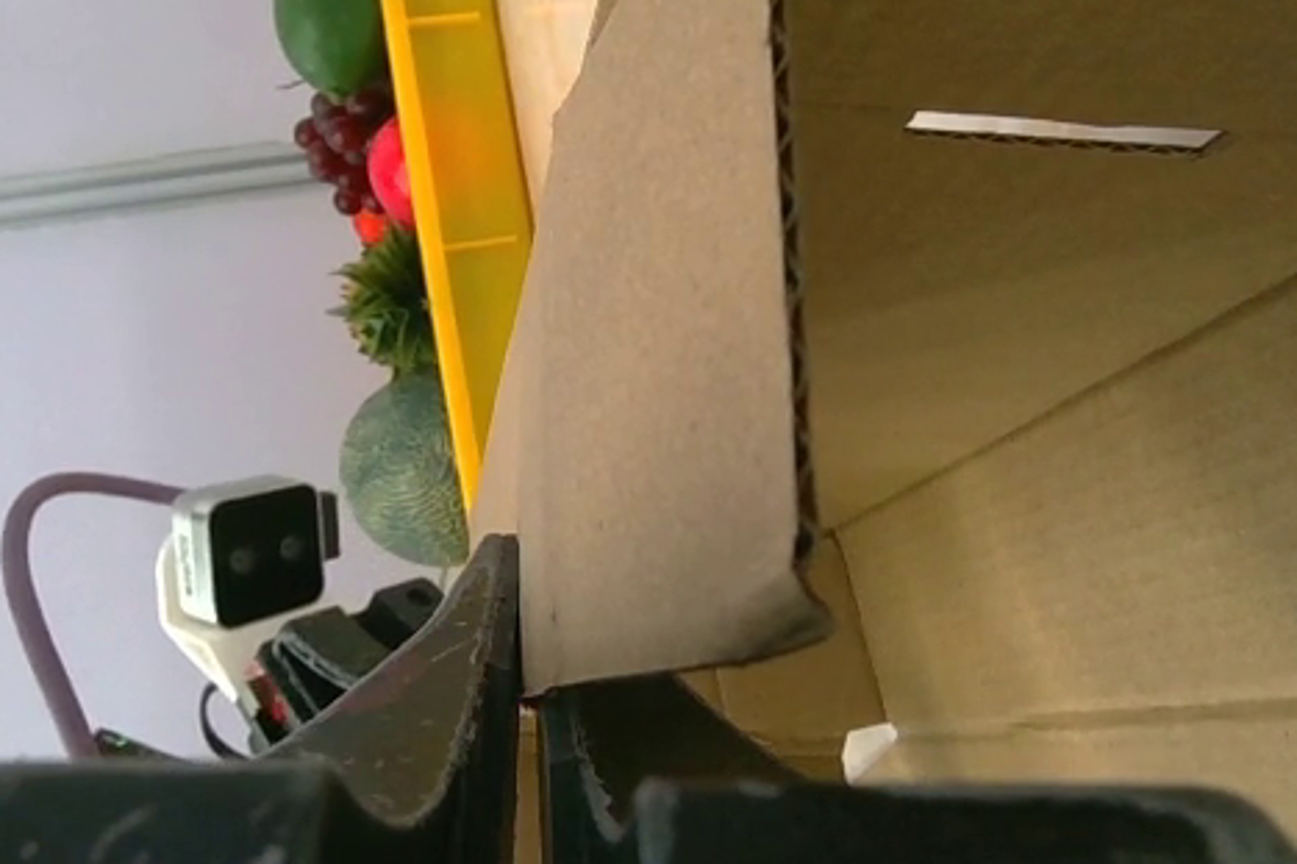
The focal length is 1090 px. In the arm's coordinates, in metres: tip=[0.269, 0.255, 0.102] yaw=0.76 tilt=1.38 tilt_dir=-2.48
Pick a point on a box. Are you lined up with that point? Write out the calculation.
Box: at (1056, 412)
Going straight down, the gripper lands at: (1120, 467)
Error right in the picture: about -0.017 m
Error up in the picture: about -0.005 m (as if seen from straight overhead; perspective puts the point's pixel above the landing spot)
Picture right, in the arm's axes = (cos(yaw), sin(yaw)) = (cos(0.76), sin(0.76)) = (0.725, 0.689)
Picture up, in the arm's axes = (-sin(yaw), cos(yaw)) = (-0.689, 0.725)
Move = error right * picture right + error up * picture up = -0.017 * (0.725, 0.689) + (-0.005) * (-0.689, 0.725) = (-0.009, -0.015) m
Goal = tip + move = (0.269, 0.255) + (-0.009, -0.015) = (0.260, 0.240) m
Length of the move = sqrt((-0.009)^2 + (-0.015)^2) = 0.017 m
Lined up (within 0.02 m)? 0.017 < 0.02, so yes
